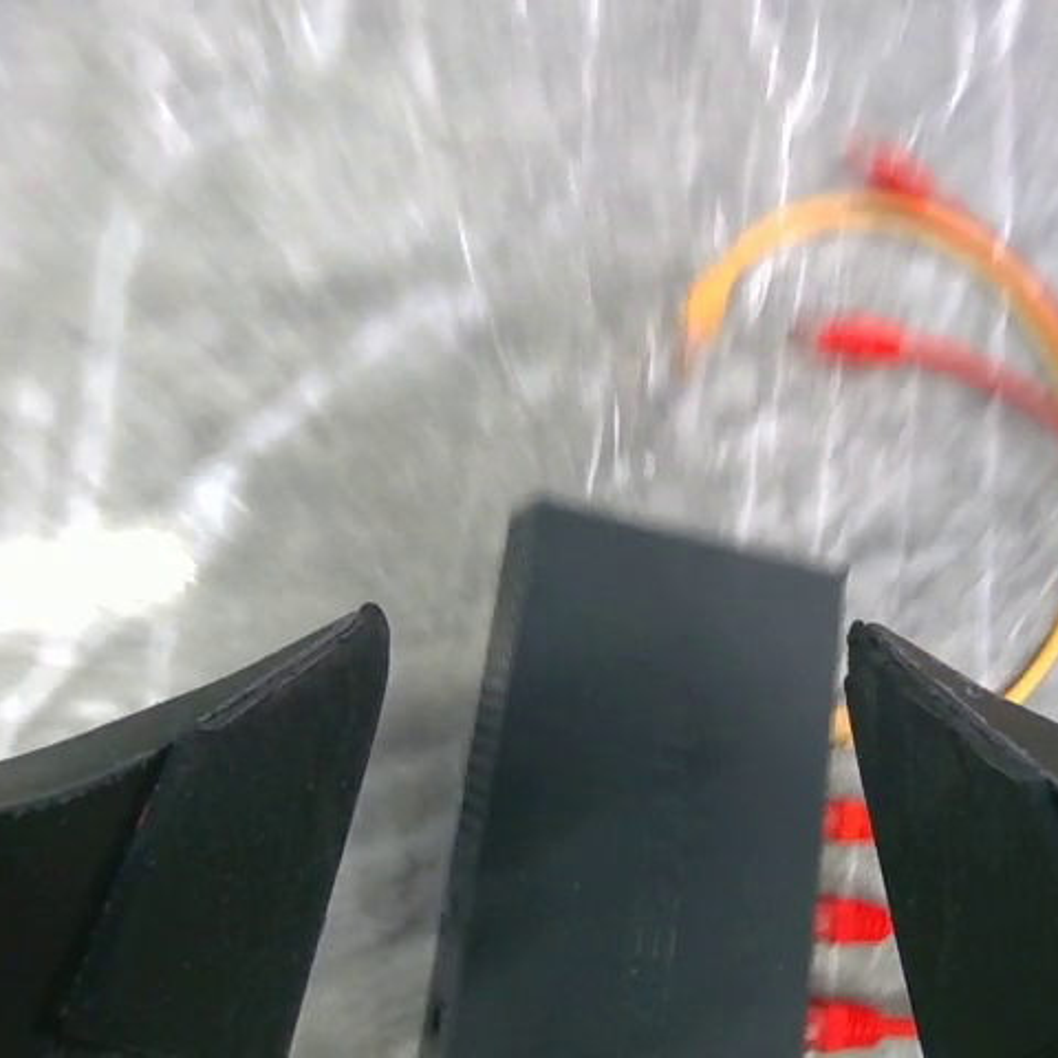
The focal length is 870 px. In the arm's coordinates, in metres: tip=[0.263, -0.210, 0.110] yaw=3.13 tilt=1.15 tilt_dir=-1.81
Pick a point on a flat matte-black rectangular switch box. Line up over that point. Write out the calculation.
Flat matte-black rectangular switch box: at (653, 794)
Spot straight below the gripper: (490, 663)
Offset right in the image ≈ 0.043 m
Offset up in the image ≈ -0.032 m
Image right, in the arm's axes = (cos(yaw), sin(yaw)) = (cos(3.13), sin(3.13)) = (-1.000, 0.012)
Image up, in the arm's axes = (-sin(yaw), cos(yaw)) = (-0.012, -1.000)
Move = offset right × image right + offset up × image up = 0.043 × (-1.000, 0.012) + (-0.032) × (-0.012, -1.000) = (-0.043, 0.033) m
Target = tip + move = (0.263, -0.210) + (-0.043, 0.033) = (0.220, -0.177) m
Length of the move = √((-0.043)² + 0.033²) = 0.054 m
Lined up to begin with (within 0.02 m)? 0.054 ≥ 0.02, so no
